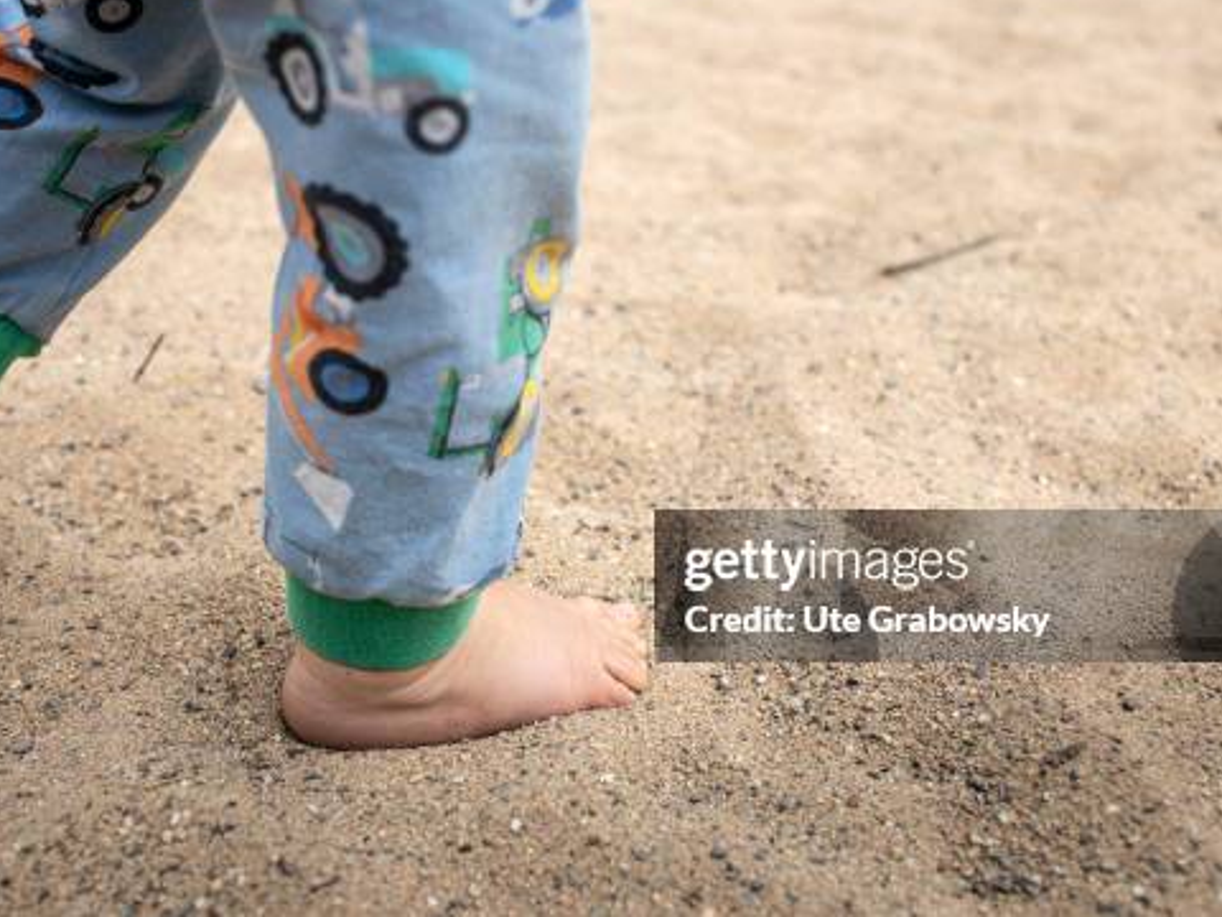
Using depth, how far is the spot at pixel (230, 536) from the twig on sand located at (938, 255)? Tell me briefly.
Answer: My estimate is 41.7 cm.
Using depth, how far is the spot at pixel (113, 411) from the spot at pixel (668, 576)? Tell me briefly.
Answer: My estimate is 24.9 cm.
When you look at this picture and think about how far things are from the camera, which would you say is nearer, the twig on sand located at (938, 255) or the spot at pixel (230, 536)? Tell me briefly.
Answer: The spot at pixel (230, 536) sits closer.
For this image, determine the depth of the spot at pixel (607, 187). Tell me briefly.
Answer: 116.1 cm or so.
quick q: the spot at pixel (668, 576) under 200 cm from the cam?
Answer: Yes
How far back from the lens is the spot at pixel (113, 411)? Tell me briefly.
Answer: I'd estimate 92.5 cm.
